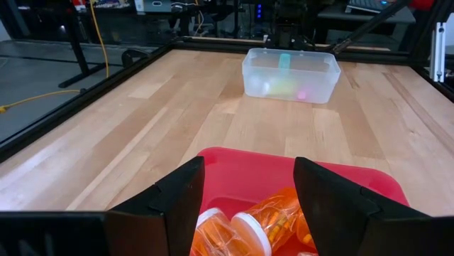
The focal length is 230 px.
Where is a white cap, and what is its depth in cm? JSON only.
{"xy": [246, 225], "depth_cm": 18.6}
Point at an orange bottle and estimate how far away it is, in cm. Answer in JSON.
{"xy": [218, 241], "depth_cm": 18.0}
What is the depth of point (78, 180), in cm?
28.8
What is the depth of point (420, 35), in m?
0.60
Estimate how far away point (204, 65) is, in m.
0.64
